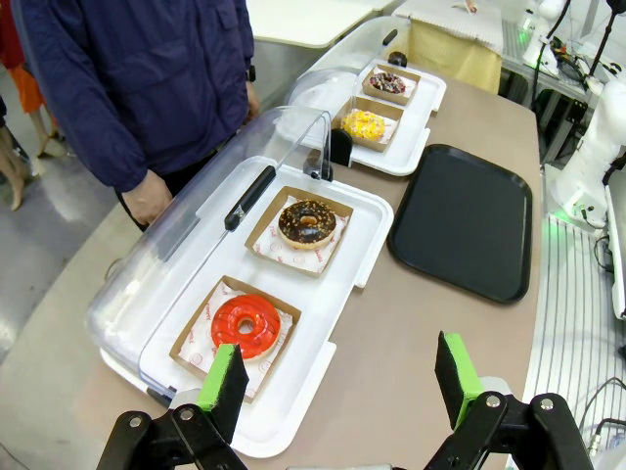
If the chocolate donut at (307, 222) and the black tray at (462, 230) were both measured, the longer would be the black tray.
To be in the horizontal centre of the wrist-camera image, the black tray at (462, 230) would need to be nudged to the left.
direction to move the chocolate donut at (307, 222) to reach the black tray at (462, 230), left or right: right
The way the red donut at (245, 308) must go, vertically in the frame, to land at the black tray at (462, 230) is up.
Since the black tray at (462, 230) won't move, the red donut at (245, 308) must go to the right in the image to meet it.
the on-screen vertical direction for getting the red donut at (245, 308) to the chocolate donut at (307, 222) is up
